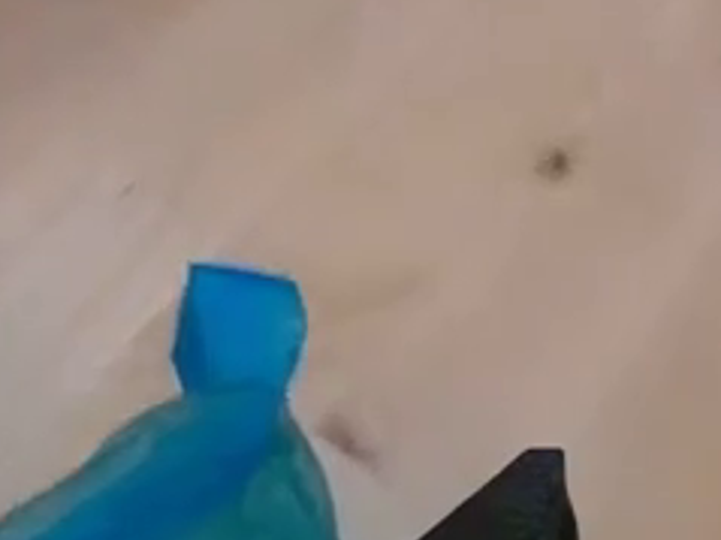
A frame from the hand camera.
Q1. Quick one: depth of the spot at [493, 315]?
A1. Roughly 24.7 cm.

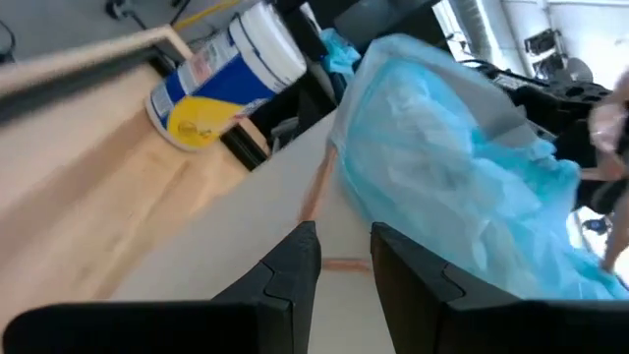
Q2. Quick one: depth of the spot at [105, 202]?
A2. Roughly 31.0 cm.

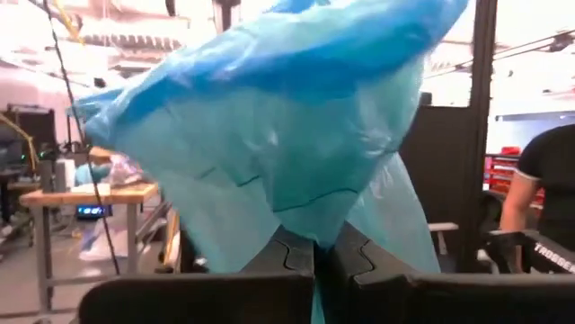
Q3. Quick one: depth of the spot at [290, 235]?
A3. Roughly 7.6 cm.

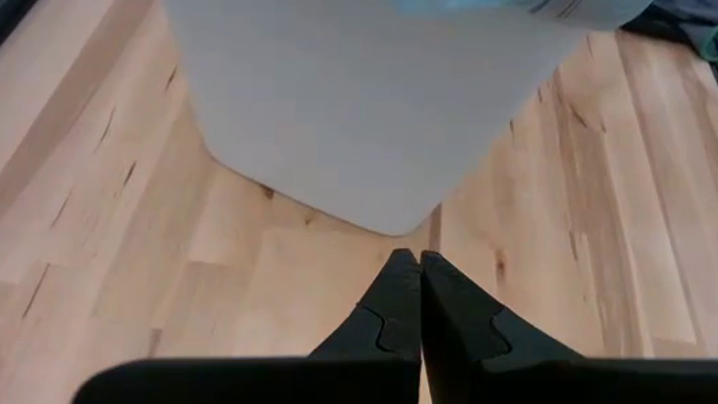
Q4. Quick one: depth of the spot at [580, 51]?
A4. Roughly 49.5 cm.

